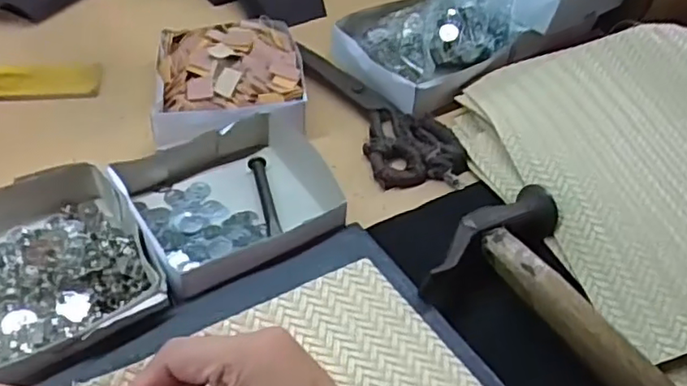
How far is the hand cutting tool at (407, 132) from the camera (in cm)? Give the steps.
Edge pixels: (303, 63), (466, 153)
Physical size across the view ≈ 16.7 cm
Size in pixels = sqrt((466 - 303)^2 + (153 - 63)^2) = 186 px
Focal length ≈ 630 px
Distance = focal length * physical size / size in pixels = 630 * 16.7 / 186 = 56.6 cm
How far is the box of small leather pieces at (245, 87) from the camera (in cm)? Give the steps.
Edge pixels: (153, 100), (307, 99)
Physical size across the view ≈ 13.6 cm
Size in pixels = sqrt((307 - 153)^2 + (100 - 99)^2) = 154 px
Distance = focal length * physical size / size in pixels = 630 * 13.6 / 154 = 55.6 cm
